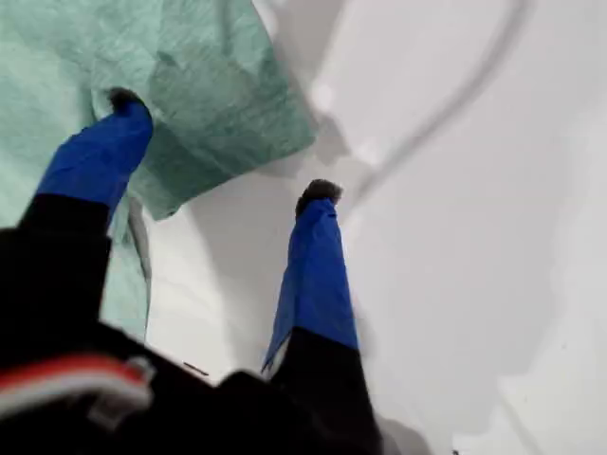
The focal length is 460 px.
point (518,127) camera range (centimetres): 17.3
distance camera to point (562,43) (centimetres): 15.6
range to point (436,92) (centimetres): 17.4
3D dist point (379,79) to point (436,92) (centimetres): 2.2
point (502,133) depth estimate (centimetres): 17.5
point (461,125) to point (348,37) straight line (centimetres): 5.4
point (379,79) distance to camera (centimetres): 17.7
